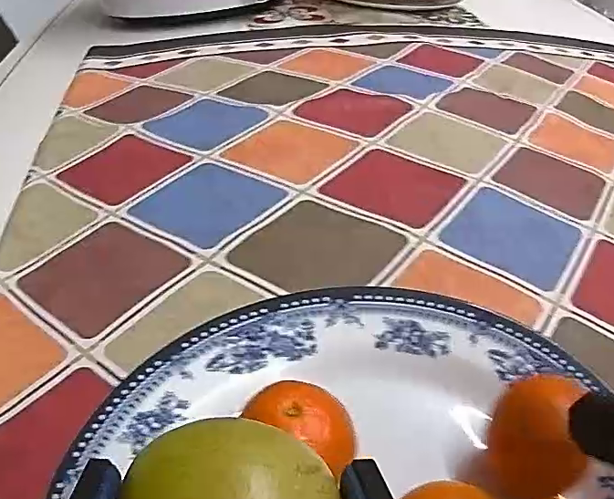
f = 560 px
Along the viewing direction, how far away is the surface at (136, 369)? 19.9cm.
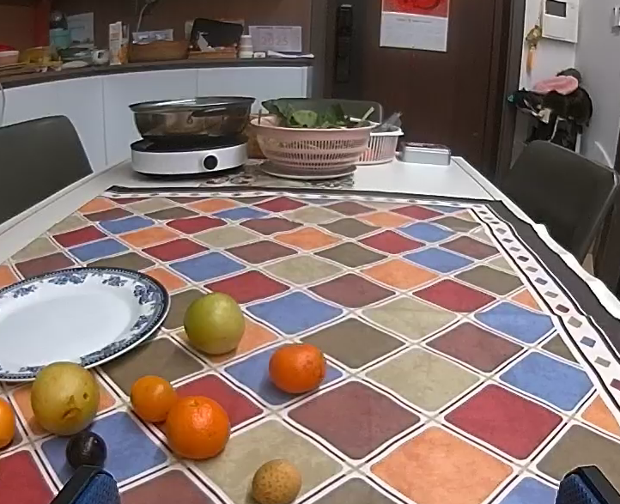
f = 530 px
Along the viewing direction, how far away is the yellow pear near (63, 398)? 29.8cm.
